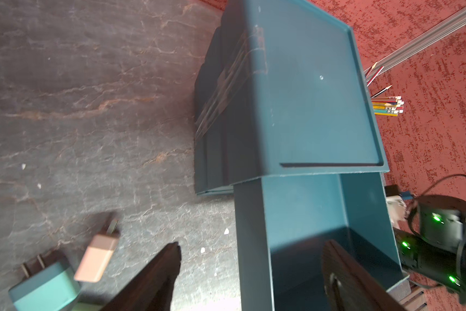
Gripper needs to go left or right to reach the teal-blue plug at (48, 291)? left
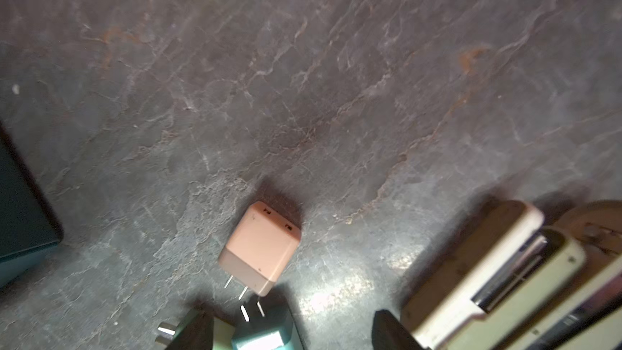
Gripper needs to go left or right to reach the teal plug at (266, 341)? left
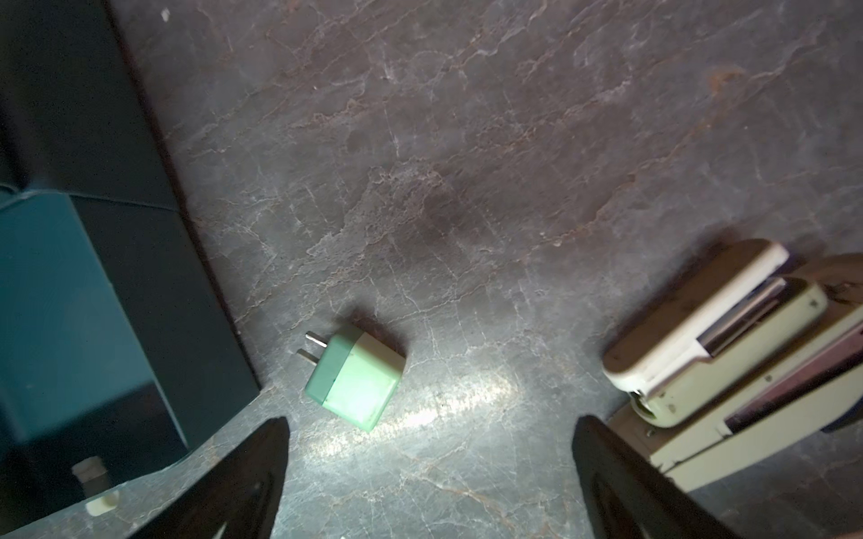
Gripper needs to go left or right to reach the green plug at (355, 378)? left
